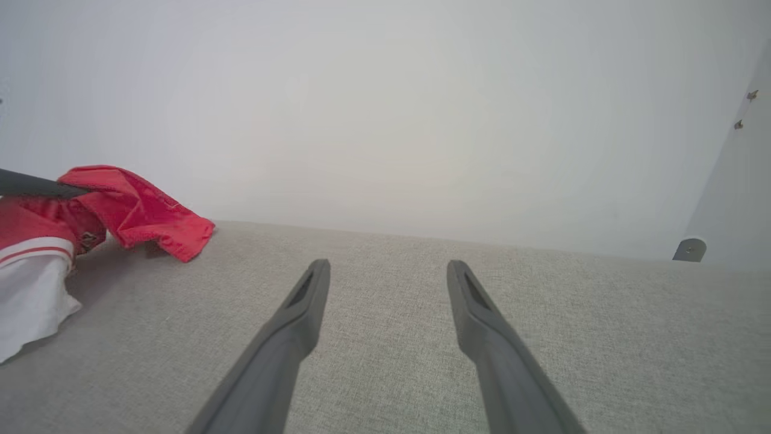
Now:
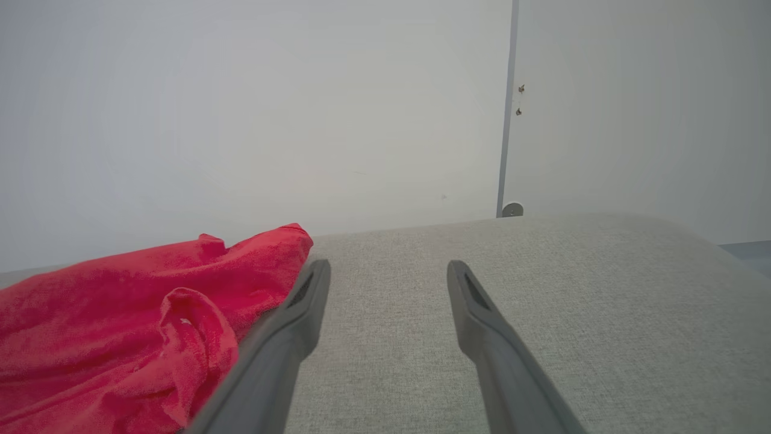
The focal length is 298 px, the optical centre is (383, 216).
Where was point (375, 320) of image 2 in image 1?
[586, 400]
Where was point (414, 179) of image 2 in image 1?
[575, 195]
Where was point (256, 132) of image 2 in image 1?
[404, 116]
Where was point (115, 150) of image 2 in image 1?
[267, 118]
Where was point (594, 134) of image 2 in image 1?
out of view
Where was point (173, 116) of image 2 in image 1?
[325, 90]
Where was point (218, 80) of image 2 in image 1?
[377, 56]
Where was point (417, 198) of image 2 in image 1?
[572, 217]
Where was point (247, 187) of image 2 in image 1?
[381, 173]
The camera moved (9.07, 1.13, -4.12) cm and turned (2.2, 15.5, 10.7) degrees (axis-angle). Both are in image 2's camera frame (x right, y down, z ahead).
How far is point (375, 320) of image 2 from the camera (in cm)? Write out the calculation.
Same point in image 1: (586, 400)
Lens distortion: small
Corrected for the turn = (586, 400) rotated by (-2.2, -15.5, -10.7) degrees = (514, 359)
Shift in x = 514 − 375 = 139 px
Pixels from centre = 514 − 383 = 131 px
Depth = (focal length × move right − pixels from centre × move ahead) / shift = (298 × 9.07 − 131 × (-4.12)) / 139 = (2702.86 − (-539.72)) / 139 = 3242.58 / 139 = 23.3 cm
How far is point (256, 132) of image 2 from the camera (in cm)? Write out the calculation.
Same point in image 1: (404, 116)
Lens distortion: small
Corrected for the turn = (404, 116) rotated by (-2.2, -15.5, -10.7) degrees = (305, 132)
Shift in x = 305 − 256 = 49 px
Pixels from centre = 305 − 383 = -78 px
Depth = (focal length × move right − pixels from centre × move ahead) / shift = (298 × 9.07 − (-78) × (-4.12)) / 49 = (2702.86 − 321.36) / 49 = 2381.5 / 49 = 48.6 cm
